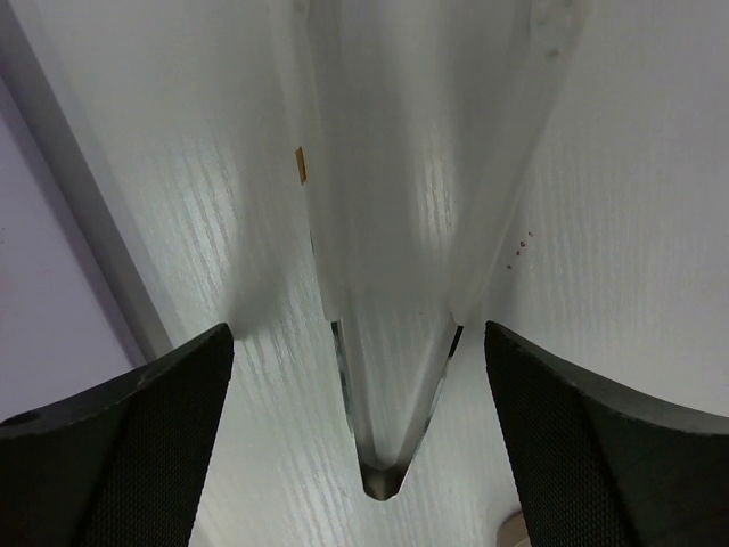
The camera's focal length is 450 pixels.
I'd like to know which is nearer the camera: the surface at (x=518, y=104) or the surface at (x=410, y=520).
The surface at (x=518, y=104)
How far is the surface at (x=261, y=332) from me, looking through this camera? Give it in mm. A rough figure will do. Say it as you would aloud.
One hundred fifty-two millimetres
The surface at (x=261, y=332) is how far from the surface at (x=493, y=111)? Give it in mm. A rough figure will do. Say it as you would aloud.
One hundred one millimetres
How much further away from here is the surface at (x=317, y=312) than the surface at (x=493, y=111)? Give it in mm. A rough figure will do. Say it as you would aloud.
Twenty-four millimetres
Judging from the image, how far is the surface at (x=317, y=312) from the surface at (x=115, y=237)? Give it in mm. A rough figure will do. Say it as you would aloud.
Sixty-eight millimetres
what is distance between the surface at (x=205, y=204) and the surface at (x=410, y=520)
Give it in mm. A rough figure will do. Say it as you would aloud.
One hundred fifty-two millimetres
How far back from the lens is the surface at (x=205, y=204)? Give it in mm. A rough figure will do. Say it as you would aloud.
One hundred thirty-five millimetres
